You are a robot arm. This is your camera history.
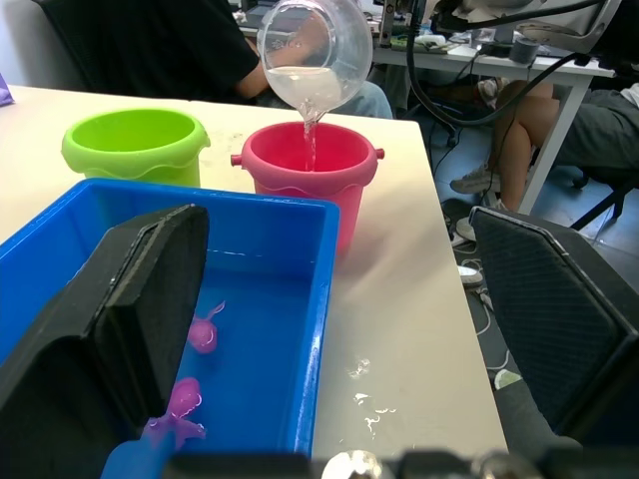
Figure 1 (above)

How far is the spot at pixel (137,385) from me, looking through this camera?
about 63 mm
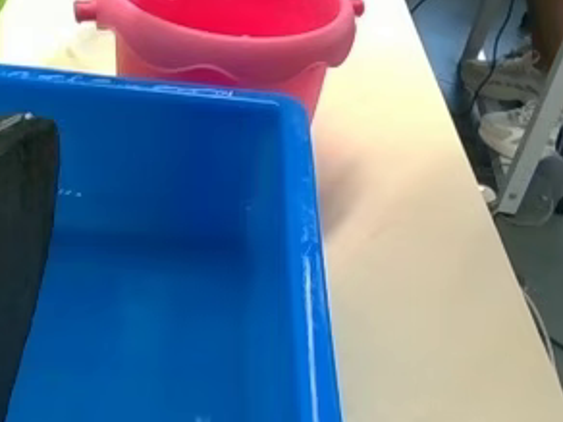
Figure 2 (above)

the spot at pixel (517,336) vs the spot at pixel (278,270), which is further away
the spot at pixel (517,336)
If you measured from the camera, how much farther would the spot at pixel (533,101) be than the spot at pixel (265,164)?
about 1299 mm
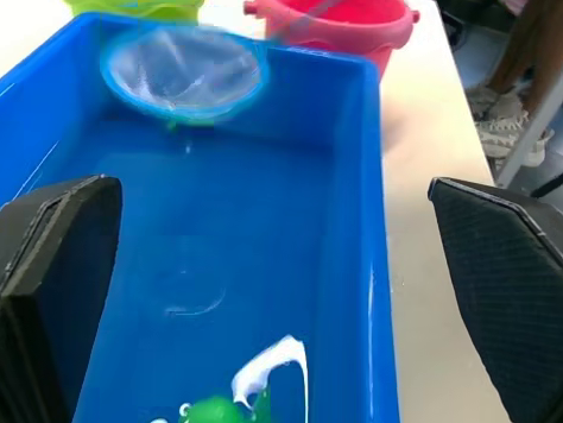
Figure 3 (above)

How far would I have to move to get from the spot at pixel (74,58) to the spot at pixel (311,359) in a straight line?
about 214 mm
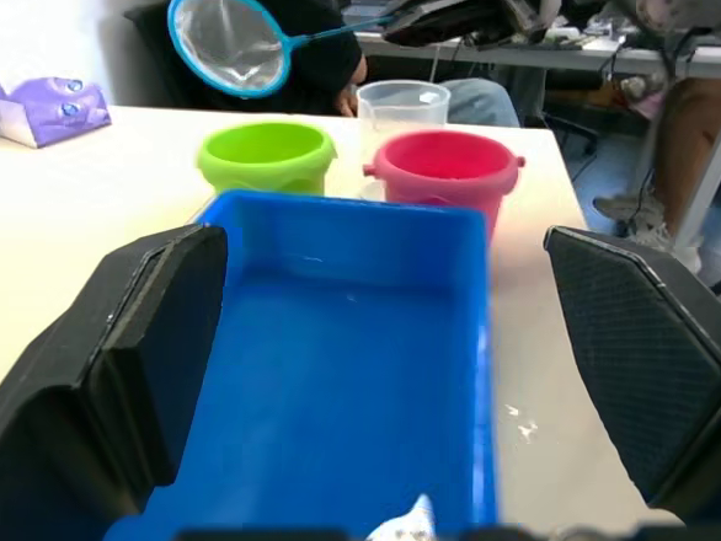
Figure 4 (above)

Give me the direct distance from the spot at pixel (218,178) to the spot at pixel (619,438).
about 348 mm
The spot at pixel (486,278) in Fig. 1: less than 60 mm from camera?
no
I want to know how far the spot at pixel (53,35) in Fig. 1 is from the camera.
about 813 mm
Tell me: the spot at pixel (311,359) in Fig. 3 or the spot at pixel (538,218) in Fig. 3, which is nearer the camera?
the spot at pixel (538,218) in Fig. 3
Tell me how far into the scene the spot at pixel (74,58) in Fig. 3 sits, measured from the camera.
about 265 mm
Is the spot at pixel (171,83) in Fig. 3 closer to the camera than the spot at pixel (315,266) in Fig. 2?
no
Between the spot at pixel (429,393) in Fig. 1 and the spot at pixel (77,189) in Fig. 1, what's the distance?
about 272 mm
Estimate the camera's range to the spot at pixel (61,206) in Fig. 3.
about 68 mm
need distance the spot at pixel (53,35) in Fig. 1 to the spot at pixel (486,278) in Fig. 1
about 1036 mm
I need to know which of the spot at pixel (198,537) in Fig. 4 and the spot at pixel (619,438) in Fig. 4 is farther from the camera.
the spot at pixel (619,438) in Fig. 4
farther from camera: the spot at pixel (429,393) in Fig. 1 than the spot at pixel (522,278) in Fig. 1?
yes
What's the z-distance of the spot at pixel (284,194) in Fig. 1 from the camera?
about 294 mm
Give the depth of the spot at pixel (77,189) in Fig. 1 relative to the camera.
about 270 mm
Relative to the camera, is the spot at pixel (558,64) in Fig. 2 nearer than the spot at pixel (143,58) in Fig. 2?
no
